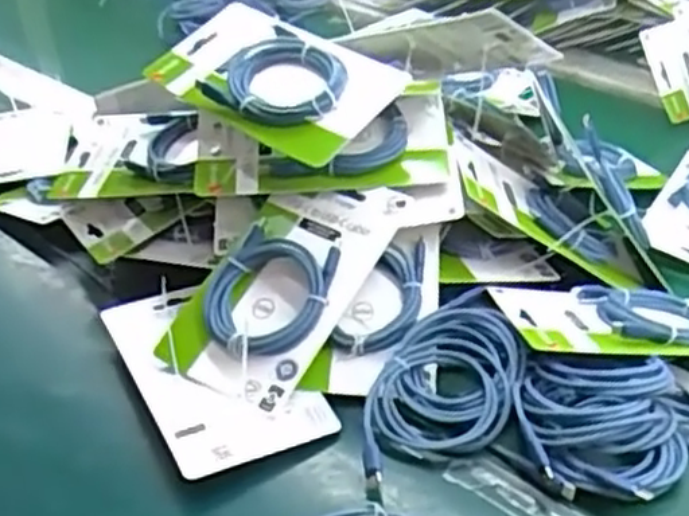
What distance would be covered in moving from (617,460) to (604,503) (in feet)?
0.08

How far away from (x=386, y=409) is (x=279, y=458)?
7.2 centimetres

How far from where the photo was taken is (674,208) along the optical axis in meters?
0.76

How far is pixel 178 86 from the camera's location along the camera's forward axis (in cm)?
67.5

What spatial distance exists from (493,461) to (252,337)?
0.17 metres

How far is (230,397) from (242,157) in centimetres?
17.4

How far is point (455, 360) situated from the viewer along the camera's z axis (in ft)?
1.99

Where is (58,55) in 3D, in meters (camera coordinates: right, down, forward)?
(-0.503, -0.358, 1.672)

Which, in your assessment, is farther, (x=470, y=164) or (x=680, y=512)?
(x=470, y=164)

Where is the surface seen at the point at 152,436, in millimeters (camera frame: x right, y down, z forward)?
(-117, 109, 578)

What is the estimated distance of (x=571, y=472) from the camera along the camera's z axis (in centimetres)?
52.0

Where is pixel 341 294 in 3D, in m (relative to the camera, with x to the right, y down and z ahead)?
(-0.002, 0.024, 0.616)

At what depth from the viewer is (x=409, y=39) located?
684mm

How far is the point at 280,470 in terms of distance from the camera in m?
0.56

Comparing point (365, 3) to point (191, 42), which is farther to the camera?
point (365, 3)

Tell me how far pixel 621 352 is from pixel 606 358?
1.7cm

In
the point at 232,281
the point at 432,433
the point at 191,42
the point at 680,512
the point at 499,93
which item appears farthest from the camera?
the point at 499,93

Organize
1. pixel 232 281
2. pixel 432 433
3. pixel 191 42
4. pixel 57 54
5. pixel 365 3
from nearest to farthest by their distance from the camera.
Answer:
pixel 432 433
pixel 232 281
pixel 191 42
pixel 365 3
pixel 57 54

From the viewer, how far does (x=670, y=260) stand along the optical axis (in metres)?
0.72

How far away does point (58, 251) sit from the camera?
0.76 meters

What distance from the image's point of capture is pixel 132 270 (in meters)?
0.72

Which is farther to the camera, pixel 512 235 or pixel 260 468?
pixel 512 235

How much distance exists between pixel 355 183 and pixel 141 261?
176 mm
